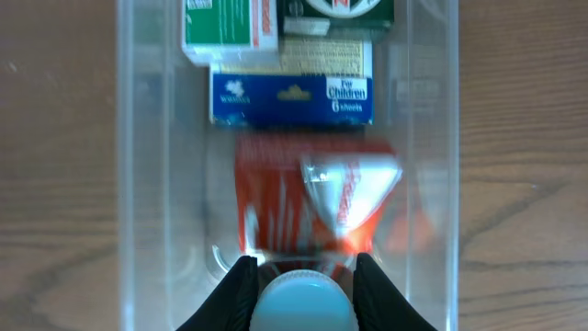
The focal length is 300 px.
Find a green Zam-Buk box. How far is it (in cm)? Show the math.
Location: (333, 18)
Endpoints: (284, 20), (393, 20)
Size in the image = 393 − 284 = 109 px
Physical size ≈ 6.5 cm
Distance = focal length × physical size / size in the image = 300 × 6.5 / 109 = 17.9 cm
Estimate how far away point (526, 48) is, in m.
0.232
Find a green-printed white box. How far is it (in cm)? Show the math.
Location: (230, 27)
Endpoints: (182, 31), (277, 31)
Size in the image = 277 − 182 = 95 px
Physical size ≈ 5.0 cm
Distance = focal length × physical size / size in the image = 300 × 5.0 / 95 = 15.8 cm
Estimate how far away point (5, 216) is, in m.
0.201
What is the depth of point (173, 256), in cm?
20.9
